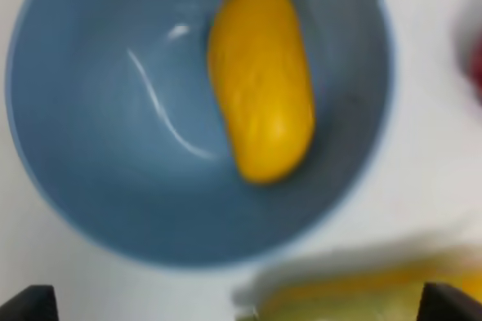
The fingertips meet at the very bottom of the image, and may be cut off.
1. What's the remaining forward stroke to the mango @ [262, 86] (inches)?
7.0 inches
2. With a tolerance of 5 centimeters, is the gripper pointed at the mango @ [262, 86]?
Yes
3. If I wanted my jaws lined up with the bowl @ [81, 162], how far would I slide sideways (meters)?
0.086 meters to the left
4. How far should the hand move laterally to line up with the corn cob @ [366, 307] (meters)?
0.087 meters to the right
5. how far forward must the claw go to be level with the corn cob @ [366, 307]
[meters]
0.156 meters
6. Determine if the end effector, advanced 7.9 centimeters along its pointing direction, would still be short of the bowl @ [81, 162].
Yes
